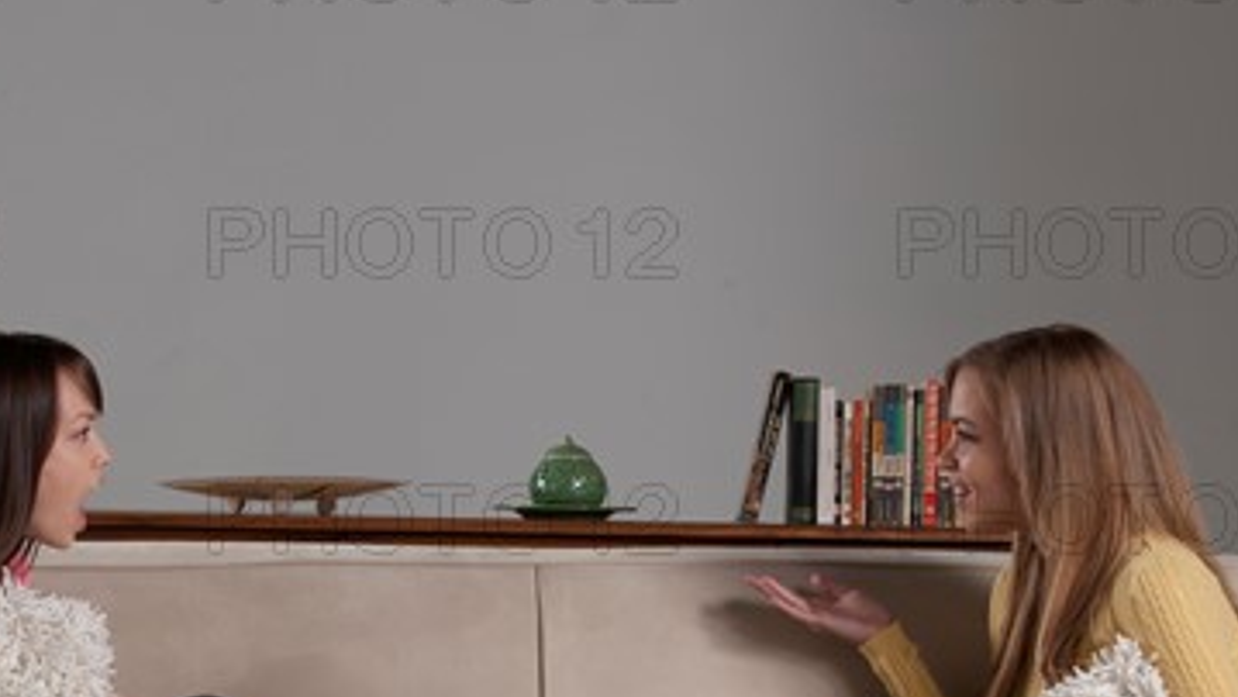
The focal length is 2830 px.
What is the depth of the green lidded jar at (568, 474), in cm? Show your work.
Edge pixels: (527, 486), (609, 486)
Real size ≈ 11.8 cm
Size in the image = 609 − 527 = 82 px
Depth = focal length × real size ÷ size in the image = 2830 × 11.8 ÷ 82 = 407.2 cm
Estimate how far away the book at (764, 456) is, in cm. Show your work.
Edge pixels: (785, 370), (745, 525)
Real size ≈ 23.7 cm
Size in the image = √((785 − 745)² + (525 − 370)²) = 160 px
Depth = focal length × real size ÷ size in the image = 2830 × 23.7 ÷ 160 = 419.2 cm
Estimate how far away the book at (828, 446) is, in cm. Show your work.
Edge pixels: (830, 386), (827, 525)
Real size ≈ 20.5 cm
Size in the image = √((830 − 827)² + (525 − 386)²) = 139 px
Depth = focal length × real size ÷ size in the image = 2830 × 20.5 ÷ 139 = 417.4 cm
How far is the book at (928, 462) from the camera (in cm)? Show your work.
Edge pixels: (930, 380), (930, 527)
Real size ≈ 21.6 cm
Size in the image = 527 − 380 = 147 px
Depth = focal length × real size ÷ size in the image = 2830 × 21.6 ÷ 147 = 415.8 cm
